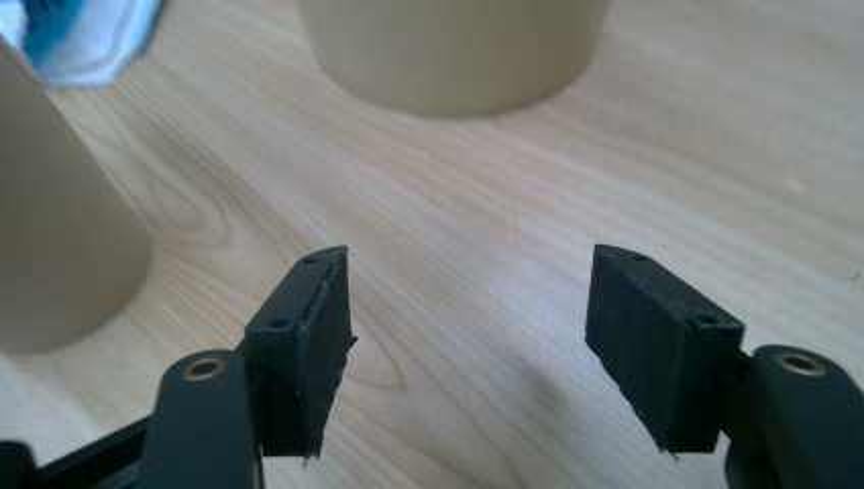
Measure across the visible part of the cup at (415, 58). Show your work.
Real span ≈ 11.5 cm
Edge pixels: (316, 58), (589, 58)
Span in the image = 589 − 316 = 273 px
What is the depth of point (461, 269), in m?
0.140
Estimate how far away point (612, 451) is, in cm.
11.1
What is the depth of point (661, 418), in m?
0.071
